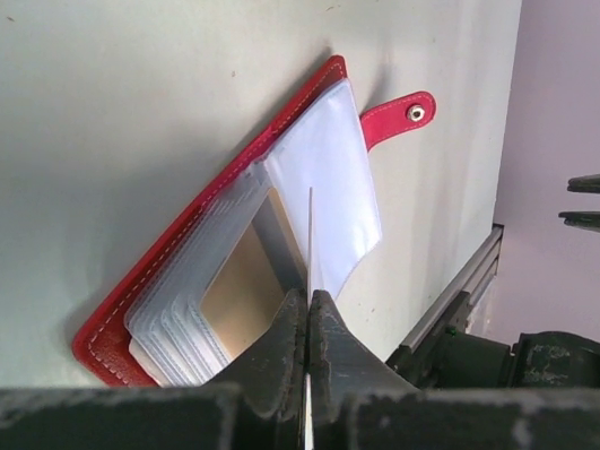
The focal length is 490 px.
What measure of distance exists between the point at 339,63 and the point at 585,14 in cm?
52.4

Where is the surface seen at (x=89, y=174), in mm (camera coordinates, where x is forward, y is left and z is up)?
(125, 53, 13)

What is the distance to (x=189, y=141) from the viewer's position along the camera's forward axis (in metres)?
0.153

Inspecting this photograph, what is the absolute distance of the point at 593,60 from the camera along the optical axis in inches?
23.11

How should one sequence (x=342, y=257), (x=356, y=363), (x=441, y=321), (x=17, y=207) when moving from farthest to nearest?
(x=441, y=321) > (x=342, y=257) > (x=17, y=207) > (x=356, y=363)

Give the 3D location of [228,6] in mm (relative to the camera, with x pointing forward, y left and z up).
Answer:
(158, 23, 70)

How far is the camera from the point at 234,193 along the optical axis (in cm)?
16.3

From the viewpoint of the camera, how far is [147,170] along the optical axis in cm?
14.1

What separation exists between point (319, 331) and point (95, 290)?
0.065 metres

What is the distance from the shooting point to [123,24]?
0.127m

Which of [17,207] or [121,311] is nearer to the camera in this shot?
[17,207]

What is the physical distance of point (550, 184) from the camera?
2.134 feet

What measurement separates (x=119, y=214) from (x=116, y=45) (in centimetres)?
4.4

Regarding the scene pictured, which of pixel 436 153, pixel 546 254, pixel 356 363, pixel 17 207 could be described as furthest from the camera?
pixel 546 254

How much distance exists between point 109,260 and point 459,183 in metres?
0.375

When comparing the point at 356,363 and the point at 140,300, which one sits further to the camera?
the point at 140,300

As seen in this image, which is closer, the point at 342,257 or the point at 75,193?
the point at 75,193

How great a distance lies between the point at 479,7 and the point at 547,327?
0.496m

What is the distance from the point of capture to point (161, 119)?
0.467 feet

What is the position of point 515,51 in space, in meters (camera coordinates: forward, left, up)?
(0.628, -0.281, 0.225)

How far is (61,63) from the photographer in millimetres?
115

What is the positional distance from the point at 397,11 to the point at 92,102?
0.198m

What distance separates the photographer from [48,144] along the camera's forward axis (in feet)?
0.378
